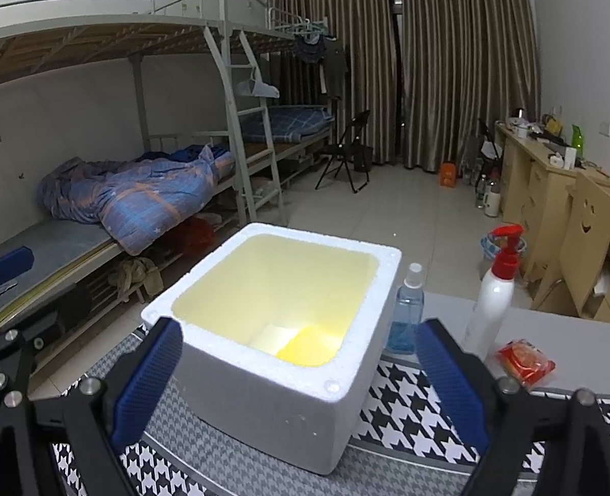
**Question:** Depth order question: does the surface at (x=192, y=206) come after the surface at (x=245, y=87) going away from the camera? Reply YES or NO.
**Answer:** NO

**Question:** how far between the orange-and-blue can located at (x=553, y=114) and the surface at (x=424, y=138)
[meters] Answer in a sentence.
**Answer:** I can't answer that: there isn't an orange-and-blue can in the photo.

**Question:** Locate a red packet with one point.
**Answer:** (x=523, y=358)

